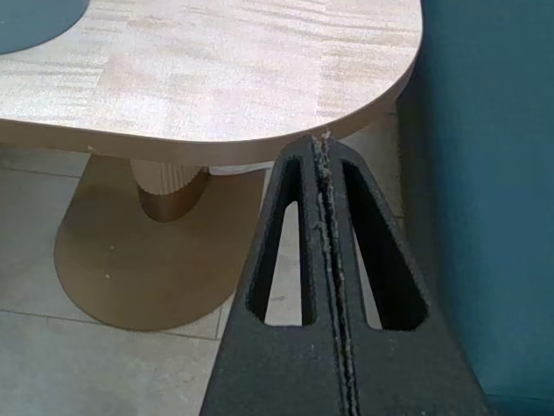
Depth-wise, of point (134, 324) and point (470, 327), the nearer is point (470, 327).
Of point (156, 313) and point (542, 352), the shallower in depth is point (542, 352).
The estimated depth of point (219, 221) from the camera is 112 centimeters.
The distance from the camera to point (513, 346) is 56 centimeters.
